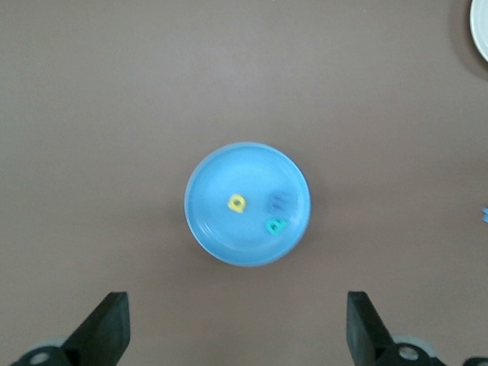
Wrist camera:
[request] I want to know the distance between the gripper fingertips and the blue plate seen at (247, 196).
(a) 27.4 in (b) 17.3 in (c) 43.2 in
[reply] b
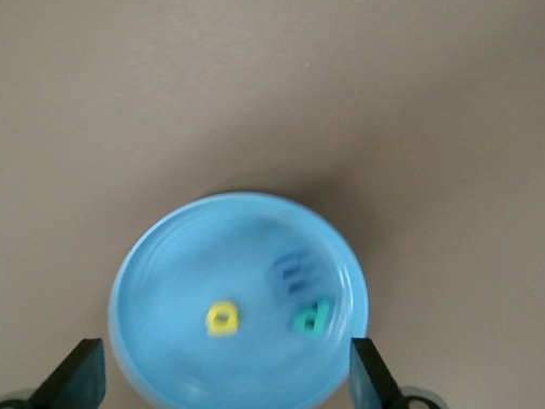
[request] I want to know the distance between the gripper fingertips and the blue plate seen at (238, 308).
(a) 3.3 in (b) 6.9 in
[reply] b
